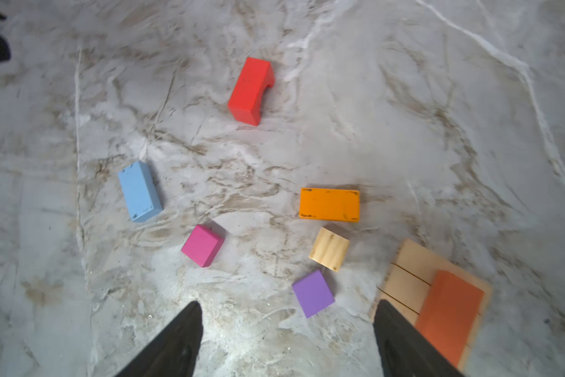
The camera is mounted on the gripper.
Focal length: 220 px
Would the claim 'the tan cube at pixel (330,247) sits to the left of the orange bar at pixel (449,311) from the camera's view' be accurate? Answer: yes
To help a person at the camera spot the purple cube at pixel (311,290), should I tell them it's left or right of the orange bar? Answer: left
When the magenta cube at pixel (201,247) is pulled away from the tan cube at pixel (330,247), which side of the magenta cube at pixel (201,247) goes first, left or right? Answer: left
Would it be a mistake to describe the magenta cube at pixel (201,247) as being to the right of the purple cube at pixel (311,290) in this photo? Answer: yes
